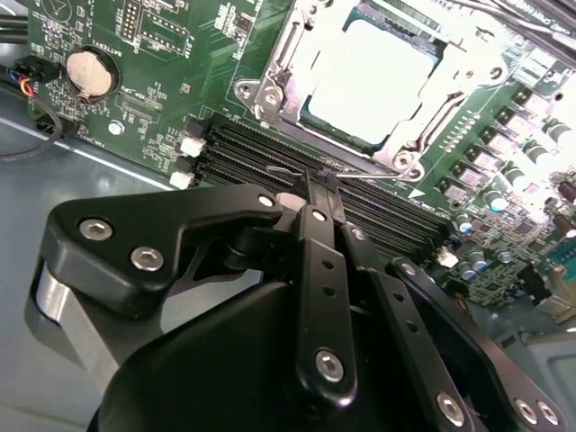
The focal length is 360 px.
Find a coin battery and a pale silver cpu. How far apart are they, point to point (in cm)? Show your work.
Coin battery: pixel (93, 74), depth ~ 15.8 cm
Pale silver cpu: pixel (373, 76), depth ~ 14.8 cm
Gap across the image ~ 12.3 cm
Depth gap = 15.8 - 14.8 = 1.0 cm
Distance = sqrt(gap across the image**2 + depth gap**2) = sqrt(12.3**2 + 1.0**2) = 12.3 cm
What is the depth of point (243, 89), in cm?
16.5
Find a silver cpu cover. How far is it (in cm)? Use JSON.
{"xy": [280, 54], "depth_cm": 14.8}
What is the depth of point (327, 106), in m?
0.16
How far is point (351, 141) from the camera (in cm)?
17.2
